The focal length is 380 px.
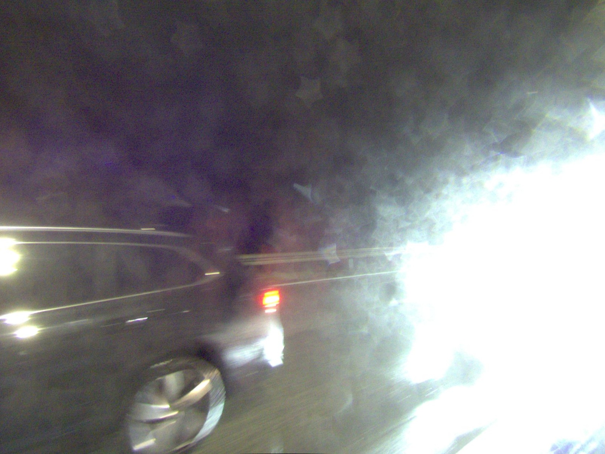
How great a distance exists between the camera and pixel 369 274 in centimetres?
1249

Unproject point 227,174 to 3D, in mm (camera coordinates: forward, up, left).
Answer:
(21193, 2896, 4276)

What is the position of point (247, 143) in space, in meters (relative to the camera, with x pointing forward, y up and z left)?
(20.33, 4.35, 3.03)

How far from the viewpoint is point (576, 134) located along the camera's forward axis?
47.9 metres

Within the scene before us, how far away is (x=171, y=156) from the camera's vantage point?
12.5 meters

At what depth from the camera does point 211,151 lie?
20449 mm

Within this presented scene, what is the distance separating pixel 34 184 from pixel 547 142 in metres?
56.3

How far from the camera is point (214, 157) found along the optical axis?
20.3 meters

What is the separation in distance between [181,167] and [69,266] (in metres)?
12.2

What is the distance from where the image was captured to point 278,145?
21128 millimetres

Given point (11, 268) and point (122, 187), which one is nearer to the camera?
point (11, 268)

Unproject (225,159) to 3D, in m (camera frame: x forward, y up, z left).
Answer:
(18.97, 3.33, 3.96)

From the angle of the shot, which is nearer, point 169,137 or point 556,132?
point 169,137

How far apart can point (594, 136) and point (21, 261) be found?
59581mm

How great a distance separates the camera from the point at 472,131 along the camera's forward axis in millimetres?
29442

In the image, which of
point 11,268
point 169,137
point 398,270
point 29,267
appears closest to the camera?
point 11,268

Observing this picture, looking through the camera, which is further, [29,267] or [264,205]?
[264,205]

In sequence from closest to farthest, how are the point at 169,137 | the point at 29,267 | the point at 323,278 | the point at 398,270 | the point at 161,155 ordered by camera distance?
the point at 29,267 < the point at 323,278 < the point at 161,155 < the point at 398,270 < the point at 169,137

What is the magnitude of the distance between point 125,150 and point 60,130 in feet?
8.42

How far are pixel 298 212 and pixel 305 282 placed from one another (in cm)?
992

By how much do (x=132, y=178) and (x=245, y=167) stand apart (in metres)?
9.99

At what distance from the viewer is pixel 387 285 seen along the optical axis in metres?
9.70

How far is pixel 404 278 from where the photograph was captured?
11239 mm
